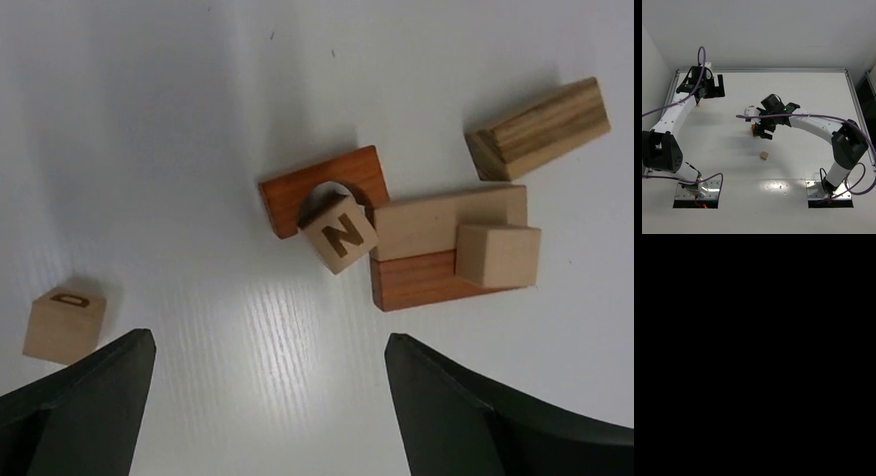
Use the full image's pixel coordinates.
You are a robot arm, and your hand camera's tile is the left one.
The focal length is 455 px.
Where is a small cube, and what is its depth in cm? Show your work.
Location: (496, 256)
Edge pixels: (496, 288), (499, 227)
Size in pixels = sqrt((499 - 496)^2 + (288 - 227)^2) = 61 px
Real size: about 3.1 cm
Distance = focal length * real size / size in pixels = 455 * 3.1 / 61 = 23.1 cm
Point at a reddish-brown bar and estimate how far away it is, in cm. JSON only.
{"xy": [416, 285], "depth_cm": 25.6}
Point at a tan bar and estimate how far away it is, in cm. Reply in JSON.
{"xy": [433, 223], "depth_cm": 24.9}
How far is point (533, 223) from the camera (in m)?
0.270
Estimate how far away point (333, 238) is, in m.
0.229
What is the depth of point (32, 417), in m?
0.080
